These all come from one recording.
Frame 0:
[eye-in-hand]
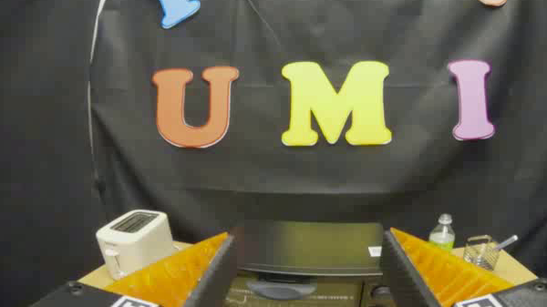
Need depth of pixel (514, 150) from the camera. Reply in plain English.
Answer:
It's about 73.9 centimeters away.
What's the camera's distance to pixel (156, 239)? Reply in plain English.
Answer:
About 65.9 centimeters from the camera.
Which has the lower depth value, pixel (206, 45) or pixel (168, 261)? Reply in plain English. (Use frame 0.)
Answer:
It's pixel (168, 261).
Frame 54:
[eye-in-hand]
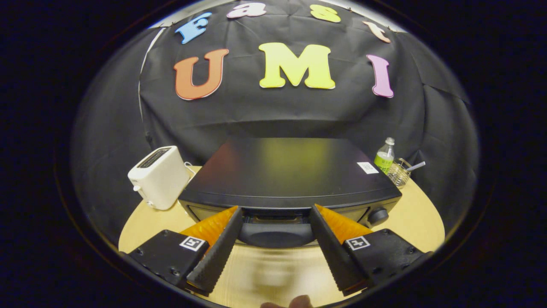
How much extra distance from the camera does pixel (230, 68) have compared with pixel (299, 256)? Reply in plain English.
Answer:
Something like 26.6 centimeters.
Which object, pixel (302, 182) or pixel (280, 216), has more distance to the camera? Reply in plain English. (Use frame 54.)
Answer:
My answer is pixel (302, 182).
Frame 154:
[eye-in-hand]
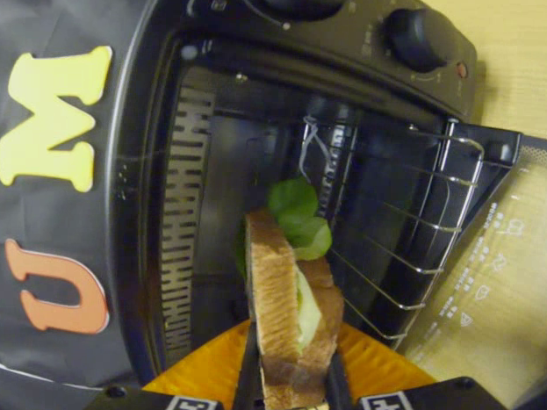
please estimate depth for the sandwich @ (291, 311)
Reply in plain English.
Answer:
Around 9.5 centimeters.
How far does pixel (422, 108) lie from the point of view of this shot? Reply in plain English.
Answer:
Estimated at 11.9 centimeters.
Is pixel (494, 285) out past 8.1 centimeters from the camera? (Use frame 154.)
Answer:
Yes.
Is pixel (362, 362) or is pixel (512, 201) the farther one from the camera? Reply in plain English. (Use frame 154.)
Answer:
That would be pixel (512, 201).
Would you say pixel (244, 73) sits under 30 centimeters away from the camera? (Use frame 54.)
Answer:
No.
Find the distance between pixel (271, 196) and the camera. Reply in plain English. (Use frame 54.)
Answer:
15.4 centimeters, roughly.
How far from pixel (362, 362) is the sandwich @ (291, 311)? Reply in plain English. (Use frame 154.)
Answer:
Close to 3.7 centimeters.
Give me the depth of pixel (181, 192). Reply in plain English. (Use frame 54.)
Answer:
It's about 15.4 centimeters away.
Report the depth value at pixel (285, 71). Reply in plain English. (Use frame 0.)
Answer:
Estimated at 89.9 centimeters.
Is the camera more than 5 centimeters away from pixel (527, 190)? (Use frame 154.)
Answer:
Yes.
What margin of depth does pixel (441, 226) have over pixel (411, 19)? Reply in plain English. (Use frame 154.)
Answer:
5.0 centimeters.
